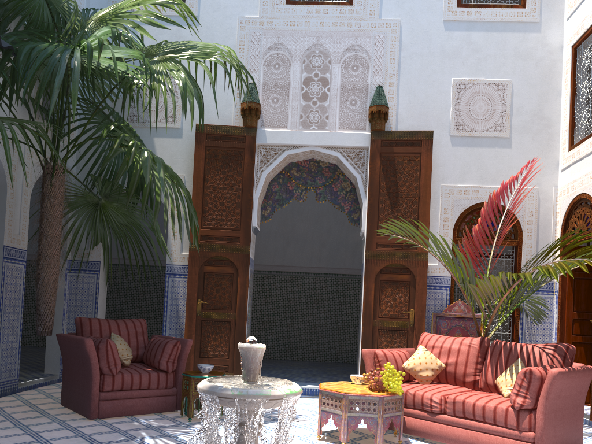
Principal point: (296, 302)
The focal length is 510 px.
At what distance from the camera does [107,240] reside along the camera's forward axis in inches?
194

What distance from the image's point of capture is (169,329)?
4.87 m

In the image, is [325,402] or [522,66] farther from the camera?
[522,66]

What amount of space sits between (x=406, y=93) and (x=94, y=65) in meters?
2.84

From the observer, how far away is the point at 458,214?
4.76 metres

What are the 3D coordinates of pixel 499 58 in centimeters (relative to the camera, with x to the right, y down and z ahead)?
(192, -230, 479)

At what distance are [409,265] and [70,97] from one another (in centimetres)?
329

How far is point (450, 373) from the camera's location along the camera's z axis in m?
3.53

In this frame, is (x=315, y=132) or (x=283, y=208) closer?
(x=315, y=132)

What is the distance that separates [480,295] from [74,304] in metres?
3.71

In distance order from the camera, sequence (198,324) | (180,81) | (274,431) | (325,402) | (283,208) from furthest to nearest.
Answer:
(283,208) → (198,324) → (180,81) → (325,402) → (274,431)

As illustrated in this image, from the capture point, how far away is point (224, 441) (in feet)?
6.99

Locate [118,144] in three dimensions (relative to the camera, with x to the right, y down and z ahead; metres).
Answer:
(-1.17, -1.04, 3.35)

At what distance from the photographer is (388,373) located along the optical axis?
3.07 metres

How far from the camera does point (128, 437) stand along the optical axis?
2.94 m

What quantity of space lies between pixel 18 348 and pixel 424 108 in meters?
4.20

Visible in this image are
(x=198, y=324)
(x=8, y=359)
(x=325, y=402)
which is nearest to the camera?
(x=325, y=402)

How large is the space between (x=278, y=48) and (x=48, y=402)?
12.4 ft

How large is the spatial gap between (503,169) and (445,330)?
5.31ft

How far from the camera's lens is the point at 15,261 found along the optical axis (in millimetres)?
4069

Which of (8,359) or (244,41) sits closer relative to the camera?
(8,359)

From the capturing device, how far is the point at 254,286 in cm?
763

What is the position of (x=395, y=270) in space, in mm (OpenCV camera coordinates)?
(924, -289, 4694)
